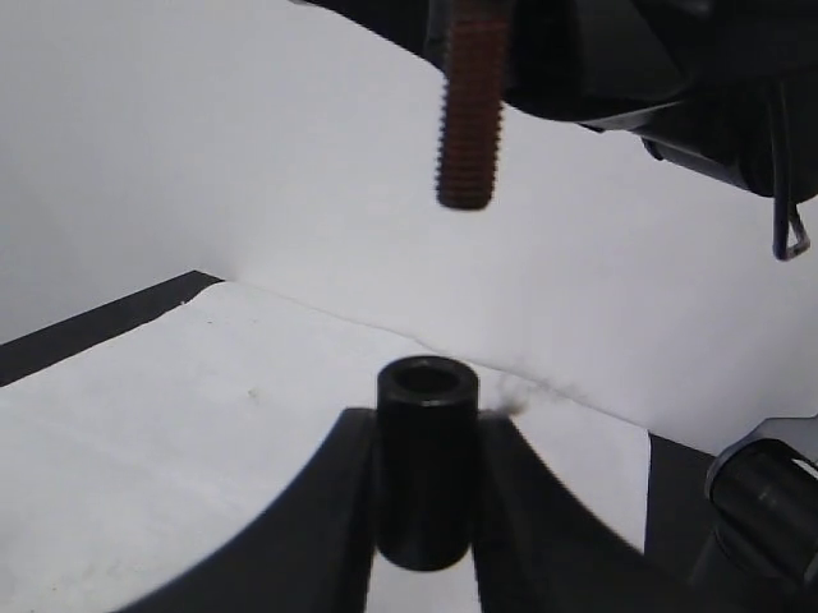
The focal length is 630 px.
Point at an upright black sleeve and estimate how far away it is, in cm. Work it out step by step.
Location: (428, 474)
Edges: (427, 356), (430, 571)
Size in the image = sqrt((430 - 427)^2 + (571 - 356)^2) = 215 px
Physical size ≈ 3.6 cm
Distance from the camera = focal length * physical size / size in the image = 630 * 3.6 / 215 = 10.5 cm
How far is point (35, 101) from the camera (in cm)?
86.2
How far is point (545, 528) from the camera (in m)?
0.077
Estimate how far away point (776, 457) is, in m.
0.410
